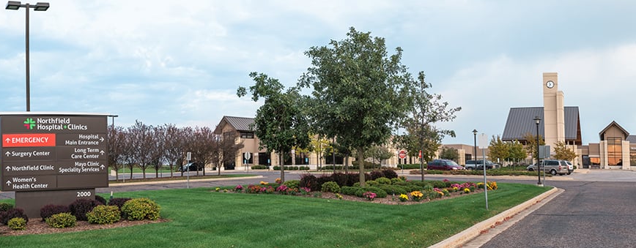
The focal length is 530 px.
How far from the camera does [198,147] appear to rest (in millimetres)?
46229

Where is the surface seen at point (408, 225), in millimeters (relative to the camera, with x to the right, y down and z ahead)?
(2135, 2398, 12575)

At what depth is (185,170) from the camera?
227 feet

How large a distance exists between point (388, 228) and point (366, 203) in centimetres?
550

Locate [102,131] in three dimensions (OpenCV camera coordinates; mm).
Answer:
(-5679, 190, 14140)

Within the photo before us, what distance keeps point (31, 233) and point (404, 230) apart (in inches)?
313

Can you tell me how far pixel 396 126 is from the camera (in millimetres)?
23610

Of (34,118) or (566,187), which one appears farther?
(566,187)

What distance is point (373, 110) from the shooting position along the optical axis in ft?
71.5

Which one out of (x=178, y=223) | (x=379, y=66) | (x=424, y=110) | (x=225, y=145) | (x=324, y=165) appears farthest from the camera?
(x=324, y=165)

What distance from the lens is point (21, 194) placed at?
13296 mm

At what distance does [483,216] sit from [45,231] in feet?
37.2

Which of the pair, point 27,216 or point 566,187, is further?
point 566,187

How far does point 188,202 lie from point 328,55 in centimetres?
873

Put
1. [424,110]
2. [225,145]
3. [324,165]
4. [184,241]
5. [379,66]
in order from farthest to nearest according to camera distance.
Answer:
[324,165], [225,145], [424,110], [379,66], [184,241]

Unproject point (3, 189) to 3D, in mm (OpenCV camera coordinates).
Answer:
(-7693, 1592, 13191)

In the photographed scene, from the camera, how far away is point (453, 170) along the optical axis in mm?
55555

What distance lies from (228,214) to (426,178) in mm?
31474

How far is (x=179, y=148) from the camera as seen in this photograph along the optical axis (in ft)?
150

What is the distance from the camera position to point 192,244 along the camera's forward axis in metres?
9.66

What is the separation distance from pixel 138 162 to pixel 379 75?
28930 millimetres

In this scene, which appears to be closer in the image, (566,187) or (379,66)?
(379,66)

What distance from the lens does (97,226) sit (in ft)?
39.9
